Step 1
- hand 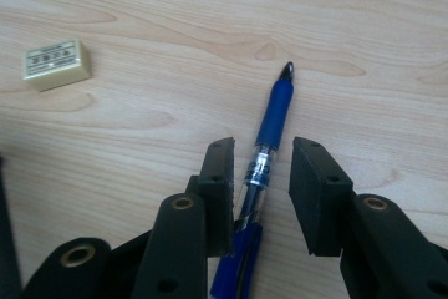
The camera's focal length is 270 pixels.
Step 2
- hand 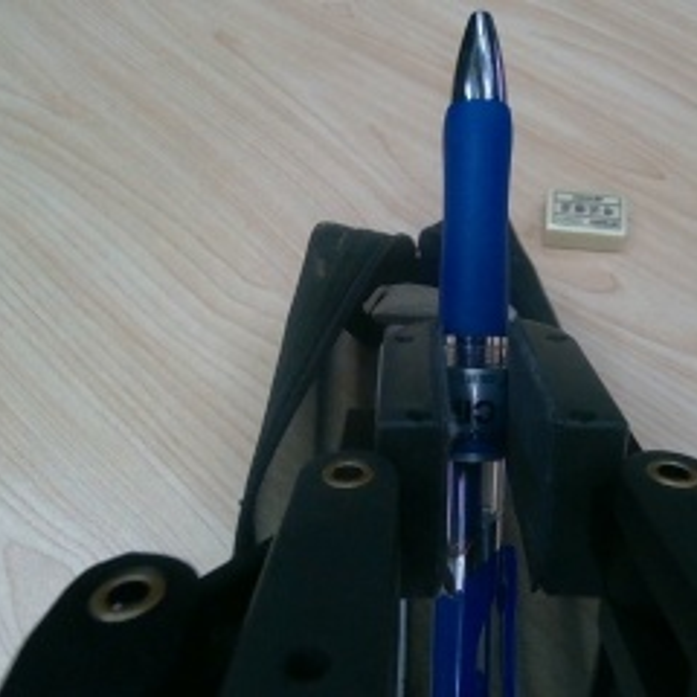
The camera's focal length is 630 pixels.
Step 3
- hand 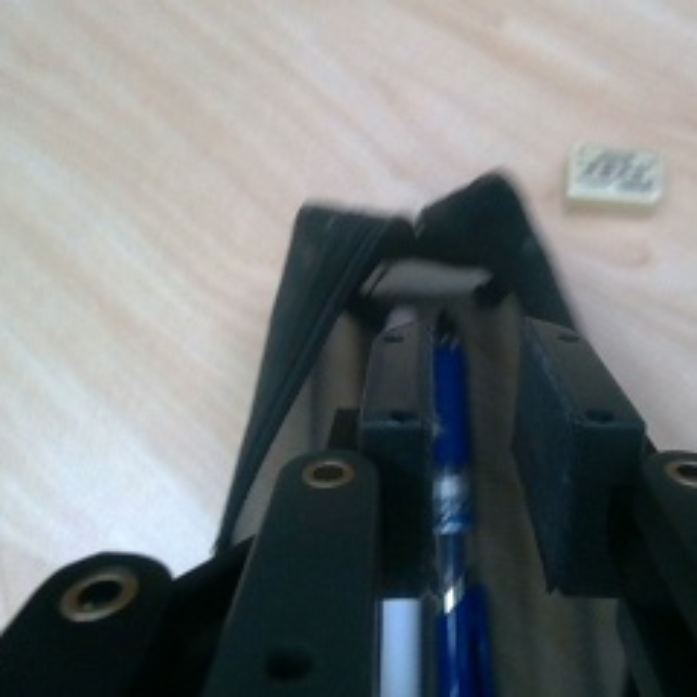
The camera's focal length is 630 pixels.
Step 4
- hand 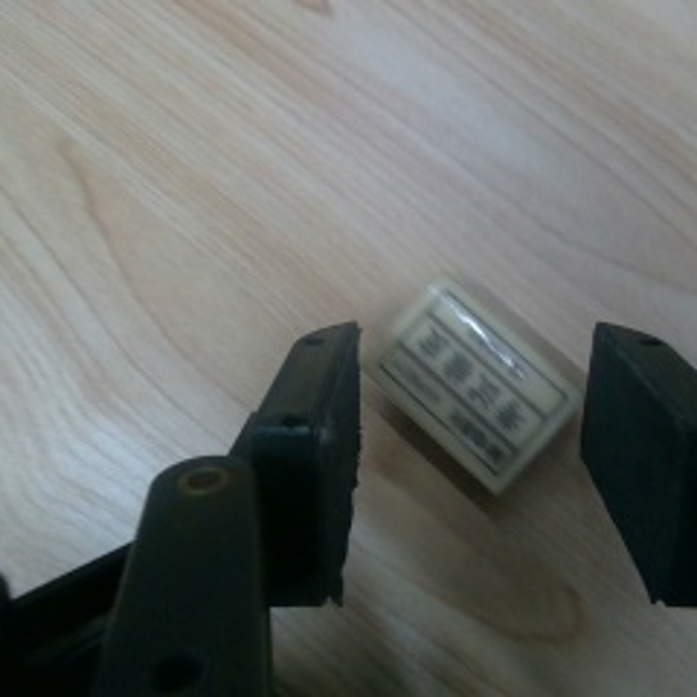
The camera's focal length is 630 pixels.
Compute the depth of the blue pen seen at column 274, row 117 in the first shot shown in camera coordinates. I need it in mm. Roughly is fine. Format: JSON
{"value_mm": 136}
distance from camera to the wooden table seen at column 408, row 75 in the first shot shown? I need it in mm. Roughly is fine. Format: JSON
{"value_mm": 153}
